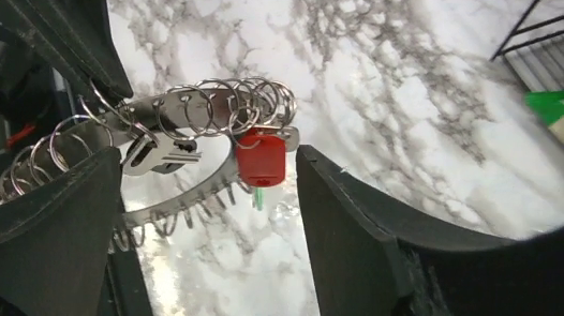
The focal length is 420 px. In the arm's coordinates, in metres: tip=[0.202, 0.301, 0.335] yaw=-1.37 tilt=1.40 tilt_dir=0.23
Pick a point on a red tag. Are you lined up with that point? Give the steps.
Red tag: pixel (262, 162)
Spot straight below the gripper: (266, 277)
Offset right in the image ≈ 0.017 m
Offset up in the image ≈ 0.011 m
Image right, in the arm's axes = (cos(yaw), sin(yaw)) = (cos(-1.37), sin(-1.37)) = (0.199, -0.980)
Image up, in the arm's axes = (-sin(yaw), cos(yaw)) = (0.980, 0.199)
Move = offset right × image right + offset up × image up = 0.017 × (0.199, -0.980) + 0.011 × (0.980, 0.199) = (0.014, -0.014) m
New position = tip + move = (0.202, 0.301) + (0.014, -0.014) = (0.216, 0.287) m
Distance to move = √(0.014² + (-0.014)²) = 0.01980 m
Lined up (within 0.02 m)? 0.01980 < 0.02, so yes
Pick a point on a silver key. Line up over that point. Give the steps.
Silver key: pixel (143, 156)
Spot straight below the gripper: (266, 277)
Offset right in the image ≈ -0.028 m
Offset up in the image ≈ 0.008 m
Image right, in the arm's axes = (cos(yaw), sin(yaw)) = (cos(-1.37), sin(-1.37)) = (0.199, -0.980)
Image up, in the arm's axes = (-sin(yaw), cos(yaw)) = (0.980, 0.199)
Move = offset right × image right + offset up × image up = -0.028 × (0.199, -0.980) + 0.008 × (0.980, 0.199) = (0.002, 0.029) m
New position = tip + move = (0.202, 0.301) + (0.002, 0.029) = (0.204, 0.330) m
Distance to move = √(0.002² + 0.029²) = 0.029 m
Lined up before moving (within 0.02 m)? 0.029 ≥ 0.02, so no
